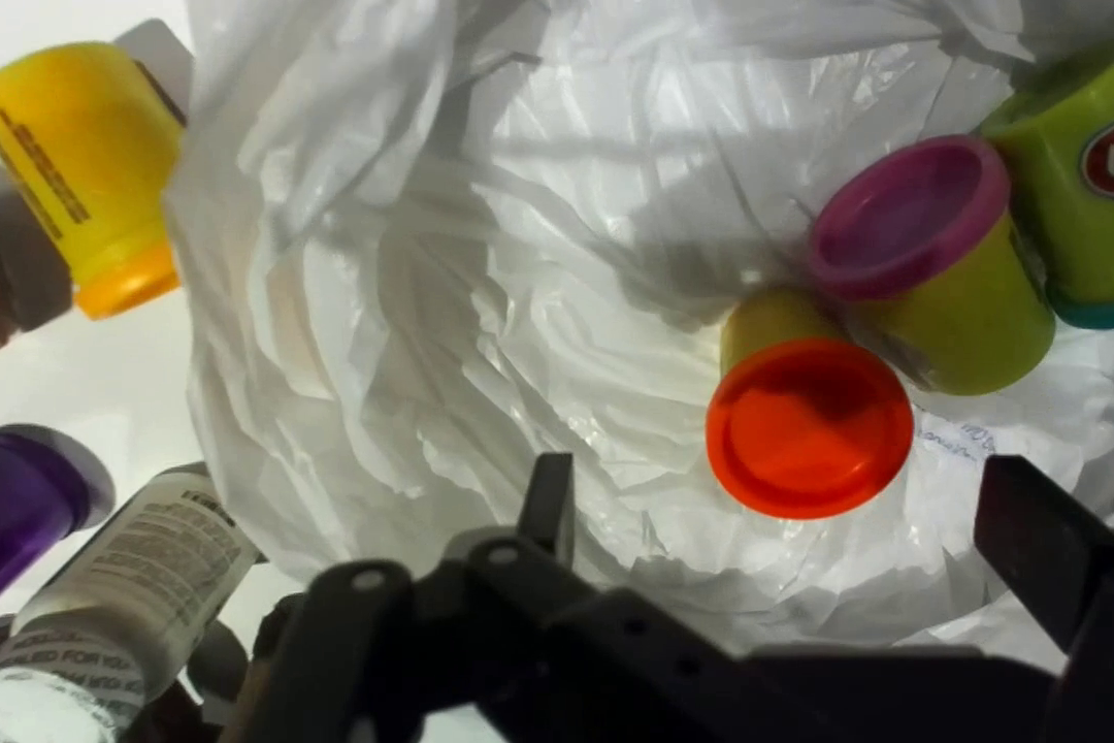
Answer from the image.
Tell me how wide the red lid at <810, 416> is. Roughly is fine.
47 millimetres
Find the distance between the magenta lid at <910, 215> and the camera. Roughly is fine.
192 millimetres
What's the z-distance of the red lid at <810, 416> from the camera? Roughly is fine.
179 millimetres
